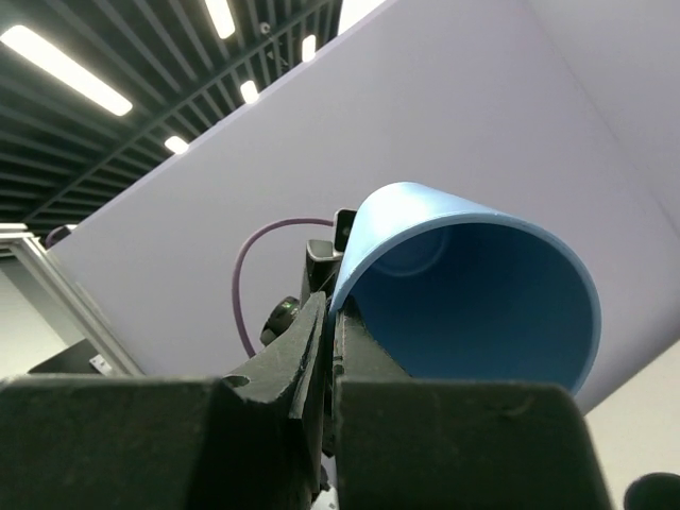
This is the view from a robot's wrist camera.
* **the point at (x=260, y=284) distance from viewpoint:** 77.7 centimetres.
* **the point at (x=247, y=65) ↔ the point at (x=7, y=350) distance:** 264.3 centimetres.
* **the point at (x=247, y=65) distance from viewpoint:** 331.7 centimetres.
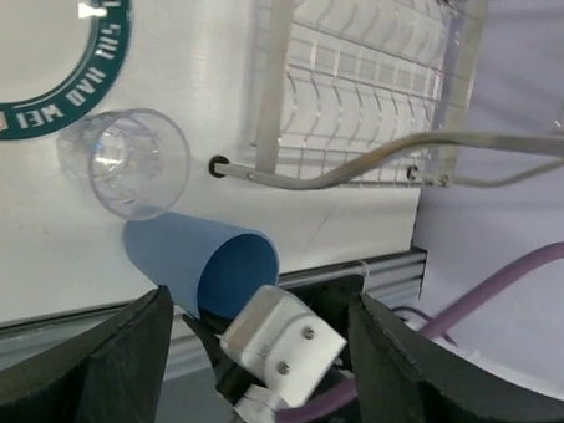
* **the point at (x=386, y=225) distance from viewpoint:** 77.2 centimetres.
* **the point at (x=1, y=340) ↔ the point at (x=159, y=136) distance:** 21.9 centimetres.
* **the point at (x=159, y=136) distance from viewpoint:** 40.0 centimetres.
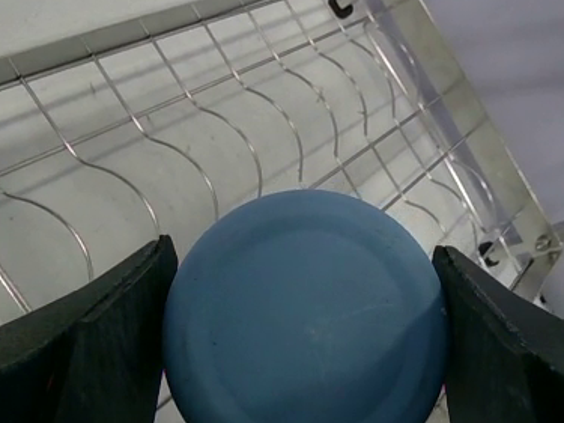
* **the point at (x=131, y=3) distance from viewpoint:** 38.3 centimetres.
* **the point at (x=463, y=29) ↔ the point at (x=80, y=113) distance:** 35.6 centimetres.
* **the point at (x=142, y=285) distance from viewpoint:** 12.0 centimetres.
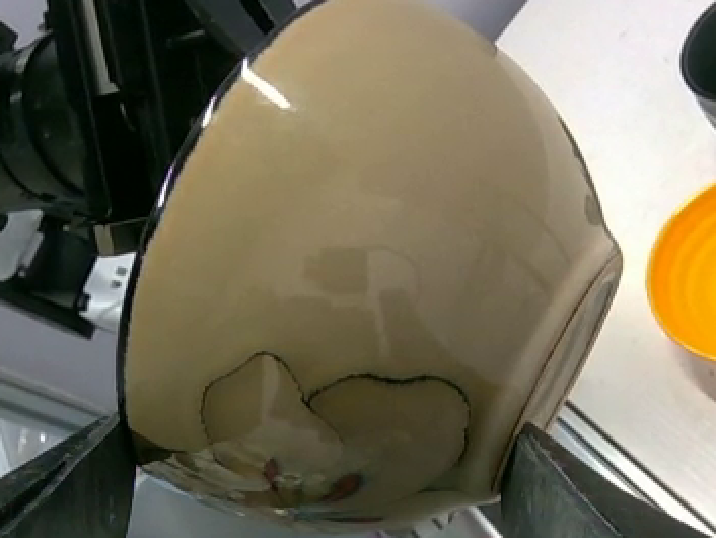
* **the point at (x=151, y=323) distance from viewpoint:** 11.8 centimetres.
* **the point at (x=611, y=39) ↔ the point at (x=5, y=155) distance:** 54.3 centimetres.
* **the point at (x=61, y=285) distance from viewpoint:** 55.0 centimetres.
